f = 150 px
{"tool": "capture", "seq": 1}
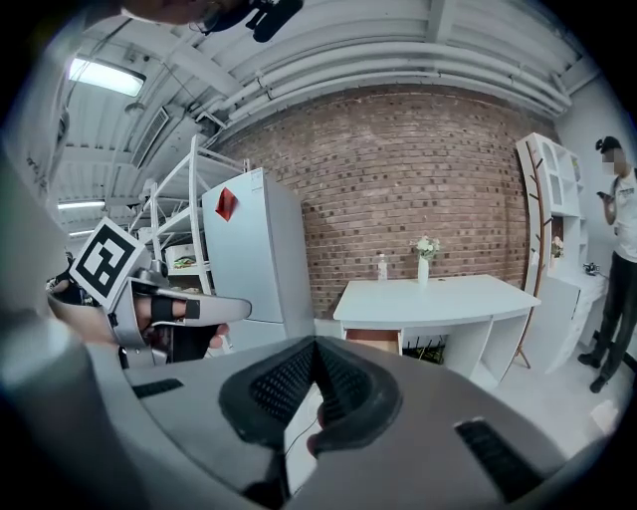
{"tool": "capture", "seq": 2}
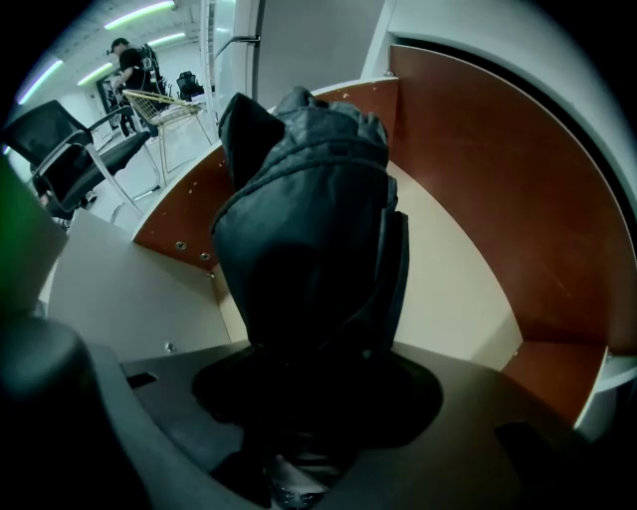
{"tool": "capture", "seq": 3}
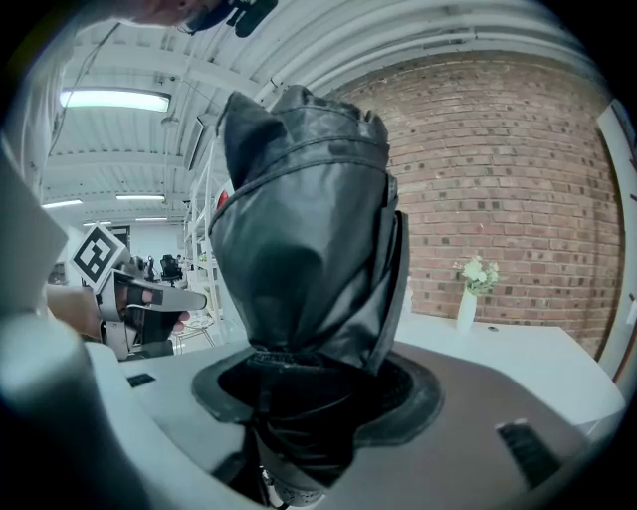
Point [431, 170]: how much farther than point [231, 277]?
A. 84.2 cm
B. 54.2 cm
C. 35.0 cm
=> B.
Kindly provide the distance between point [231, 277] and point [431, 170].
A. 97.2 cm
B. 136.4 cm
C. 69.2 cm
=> A.
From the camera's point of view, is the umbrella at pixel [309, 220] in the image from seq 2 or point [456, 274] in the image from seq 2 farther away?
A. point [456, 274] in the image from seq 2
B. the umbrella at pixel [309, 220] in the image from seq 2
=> A.
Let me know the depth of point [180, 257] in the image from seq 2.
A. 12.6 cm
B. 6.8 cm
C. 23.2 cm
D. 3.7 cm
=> A.
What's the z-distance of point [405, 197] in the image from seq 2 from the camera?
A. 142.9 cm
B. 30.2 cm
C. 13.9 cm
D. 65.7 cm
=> C.
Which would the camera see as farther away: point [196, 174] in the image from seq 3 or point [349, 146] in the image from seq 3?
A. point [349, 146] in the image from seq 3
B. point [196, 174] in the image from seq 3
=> B.
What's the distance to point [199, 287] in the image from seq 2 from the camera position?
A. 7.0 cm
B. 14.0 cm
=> B.
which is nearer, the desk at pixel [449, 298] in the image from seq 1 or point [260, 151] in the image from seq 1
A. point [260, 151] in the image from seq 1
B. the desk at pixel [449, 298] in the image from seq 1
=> B.
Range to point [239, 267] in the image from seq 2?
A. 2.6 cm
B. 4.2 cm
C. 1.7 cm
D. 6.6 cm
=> D.
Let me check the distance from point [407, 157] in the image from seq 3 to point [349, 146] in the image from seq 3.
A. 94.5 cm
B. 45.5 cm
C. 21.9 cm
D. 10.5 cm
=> A.
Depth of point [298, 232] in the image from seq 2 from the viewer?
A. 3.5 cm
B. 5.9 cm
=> B.
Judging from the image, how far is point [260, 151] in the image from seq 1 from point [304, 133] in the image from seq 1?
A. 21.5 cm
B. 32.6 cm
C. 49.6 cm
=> C.
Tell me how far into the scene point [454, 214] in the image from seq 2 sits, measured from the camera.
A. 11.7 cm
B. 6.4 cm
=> A.
